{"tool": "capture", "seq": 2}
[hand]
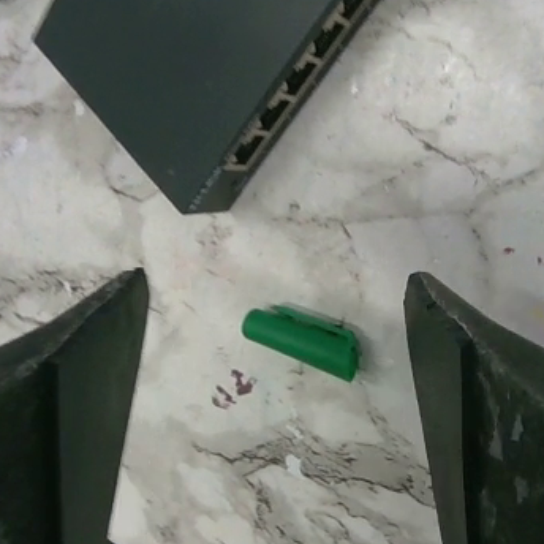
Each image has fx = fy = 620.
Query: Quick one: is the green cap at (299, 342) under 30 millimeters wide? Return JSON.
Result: {"answer": true}
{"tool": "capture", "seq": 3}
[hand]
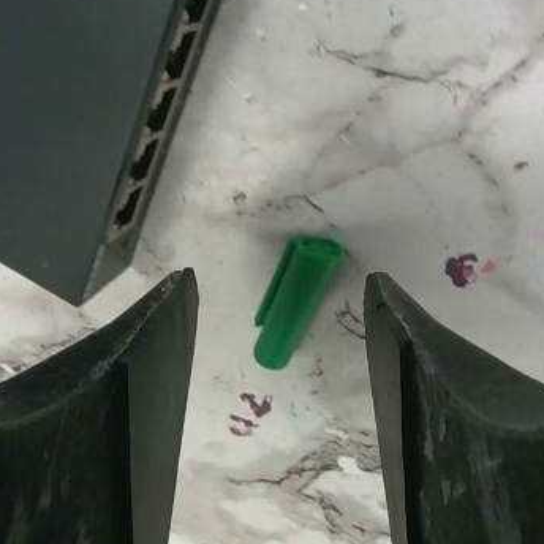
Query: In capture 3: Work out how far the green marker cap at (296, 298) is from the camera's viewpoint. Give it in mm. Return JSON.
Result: {"answer_mm": 164}
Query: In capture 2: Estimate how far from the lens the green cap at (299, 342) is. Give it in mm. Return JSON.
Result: {"answer_mm": 201}
